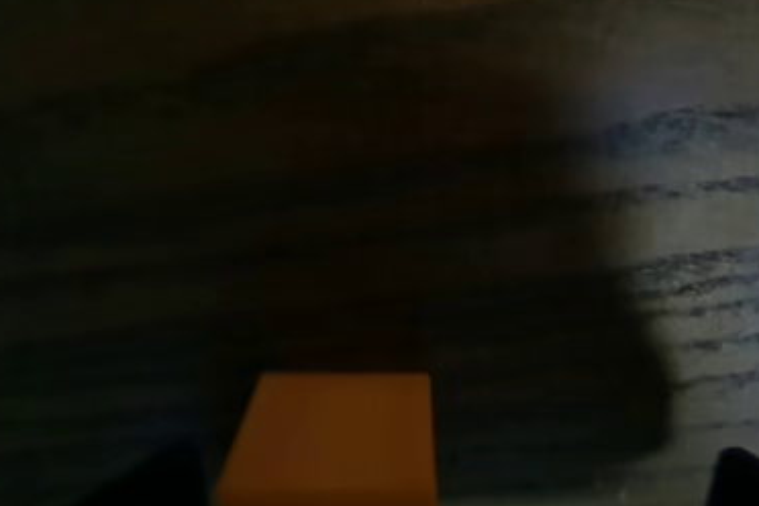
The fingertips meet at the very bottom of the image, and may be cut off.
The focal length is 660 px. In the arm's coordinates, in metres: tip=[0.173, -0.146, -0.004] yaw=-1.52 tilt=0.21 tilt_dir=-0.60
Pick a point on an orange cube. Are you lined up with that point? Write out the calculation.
Orange cube: pixel (329, 486)
Spot straight below the gripper: (444, 454)
Gap right in the picture ≈ -0.014 m
Gap up in the picture ≈ 0.015 m (measured parallel to the ground, though from here the point appears below the landing spot)
Picture right, in the arm's axes = (cos(yaw), sin(yaw)) = (cos(-1.52), sin(-1.52)) = (0.051, -0.999)
Picture up, in the arm's axes = (-sin(yaw), cos(yaw)) = (0.999, 0.051)
Move = gap right · picture right + gap up · picture up = -0.014 · (0.051, -0.999) + 0.015 · (0.999, 0.051) = (0.014, 0.015) m
Goal = tip + move = (0.173, -0.146) + (0.014, 0.015) = (0.187, -0.131) m
Length of the move = √(0.014² + 0.015²) = 0.021 m
Lined up (within 0.02 m)? 0.021 ≥ 0.02, so no
